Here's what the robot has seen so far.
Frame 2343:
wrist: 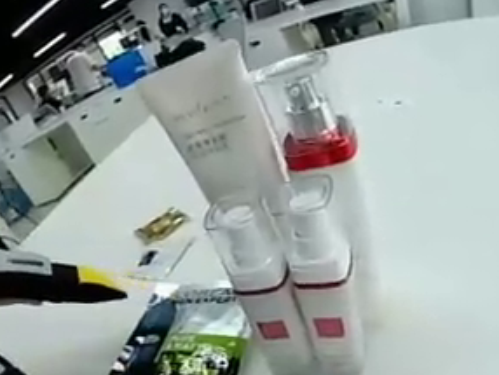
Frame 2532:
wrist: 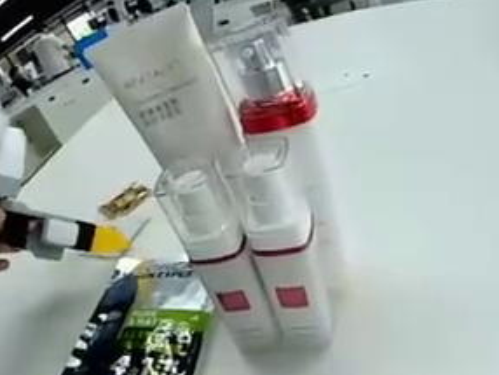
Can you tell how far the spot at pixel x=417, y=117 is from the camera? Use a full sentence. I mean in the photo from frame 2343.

Measured from the camera, the spot at pixel x=417, y=117 is 46.1 cm away.

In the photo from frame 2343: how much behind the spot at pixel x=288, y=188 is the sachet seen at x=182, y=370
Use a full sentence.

The depth of the sachet seen at x=182, y=370 exceeds that of the spot at pixel x=288, y=188 by 6.7 cm.

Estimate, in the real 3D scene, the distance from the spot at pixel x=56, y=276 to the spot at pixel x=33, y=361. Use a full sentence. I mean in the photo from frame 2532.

The straight-line distance between the spot at pixel x=56, y=276 and the spot at pixel x=33, y=361 is 12.1 cm.

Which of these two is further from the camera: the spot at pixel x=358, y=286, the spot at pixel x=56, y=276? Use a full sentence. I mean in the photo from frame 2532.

For the spot at pixel x=358, y=286 versus the spot at pixel x=56, y=276, the deeper object is the spot at pixel x=56, y=276.

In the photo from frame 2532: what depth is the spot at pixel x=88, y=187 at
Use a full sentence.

The spot at pixel x=88, y=187 appears at a camera distance of 53.8 cm.

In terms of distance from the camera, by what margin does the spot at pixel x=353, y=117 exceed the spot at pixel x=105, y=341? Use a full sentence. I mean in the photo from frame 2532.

The distance from the camera to the spot at pixel x=353, y=117 minus the distance to the spot at pixel x=105, y=341 comes out to 17.9 cm.

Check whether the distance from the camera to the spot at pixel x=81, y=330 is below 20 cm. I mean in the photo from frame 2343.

Nope

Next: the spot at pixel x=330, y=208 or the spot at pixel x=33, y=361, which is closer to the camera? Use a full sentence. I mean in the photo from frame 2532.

Checking the spot at pixel x=330, y=208 against the spot at pixel x=33, y=361, the one with less depth is the spot at pixel x=330, y=208.

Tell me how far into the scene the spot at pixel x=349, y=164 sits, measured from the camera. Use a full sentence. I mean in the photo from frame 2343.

The scene depth at the spot at pixel x=349, y=164 is 17.7 cm.

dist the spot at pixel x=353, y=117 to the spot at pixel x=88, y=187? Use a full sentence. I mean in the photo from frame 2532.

A straight line from the spot at pixel x=353, y=117 to the spot at pixel x=88, y=187 would be 40.1 cm long.

